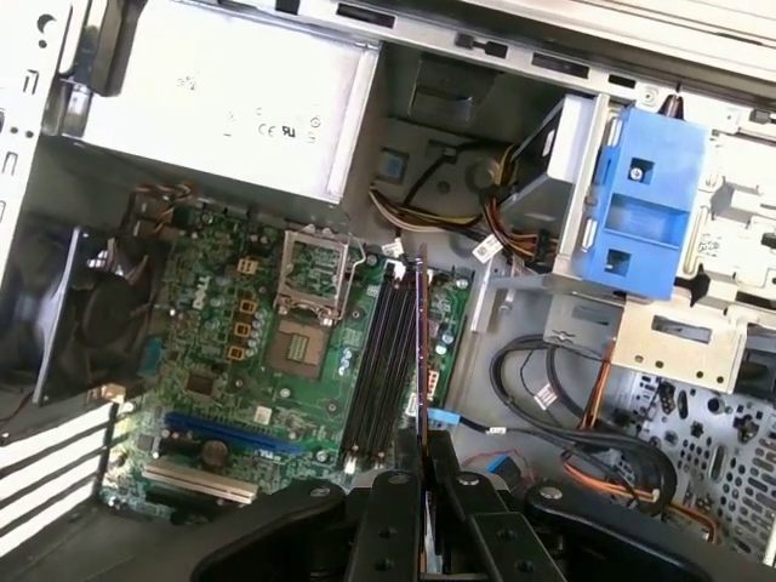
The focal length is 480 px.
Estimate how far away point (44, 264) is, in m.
0.23
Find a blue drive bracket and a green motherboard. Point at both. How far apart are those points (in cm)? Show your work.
Blue drive bracket: at (650, 163), depth ≈ 21.8 cm
Green motherboard: at (246, 369), depth ≈ 37.4 cm
Gap across the image ≈ 25.9 cm
Depth gap = 37.4 − 21.8 = 15.6 cm
Total distance = √(gap across the image² + depth gap²) = √(25.9² + 15.6²) = 30.2 cm
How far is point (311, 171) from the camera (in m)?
0.23
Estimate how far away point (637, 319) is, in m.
0.23
